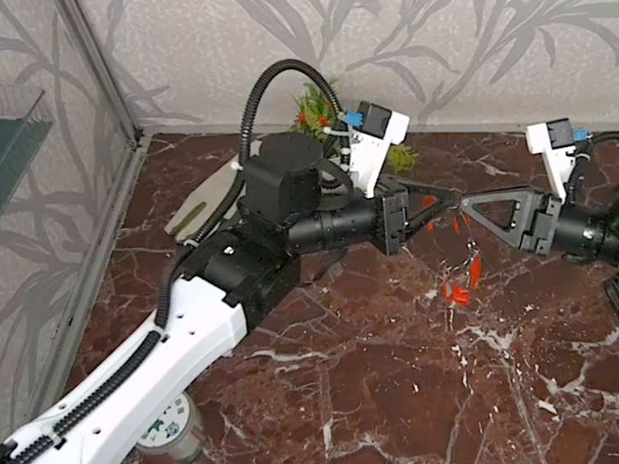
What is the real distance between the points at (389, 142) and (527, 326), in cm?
49.0
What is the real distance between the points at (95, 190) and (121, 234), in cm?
13.9
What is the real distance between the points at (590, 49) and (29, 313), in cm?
105.2
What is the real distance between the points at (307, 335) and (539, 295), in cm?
37.9
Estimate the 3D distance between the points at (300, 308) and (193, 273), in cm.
47.5
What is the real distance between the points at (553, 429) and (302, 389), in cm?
36.2
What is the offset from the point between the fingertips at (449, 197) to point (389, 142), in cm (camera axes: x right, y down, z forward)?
-6.5, -5.7, -5.9
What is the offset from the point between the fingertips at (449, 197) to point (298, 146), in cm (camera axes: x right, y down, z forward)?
-14.7, -4.9, -11.8
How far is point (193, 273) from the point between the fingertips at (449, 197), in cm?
28.2
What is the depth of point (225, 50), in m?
1.145
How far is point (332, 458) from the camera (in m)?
0.841
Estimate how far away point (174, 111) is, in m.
1.249
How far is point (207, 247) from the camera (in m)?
0.551
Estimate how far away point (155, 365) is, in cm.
46.5
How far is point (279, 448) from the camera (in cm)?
84.8
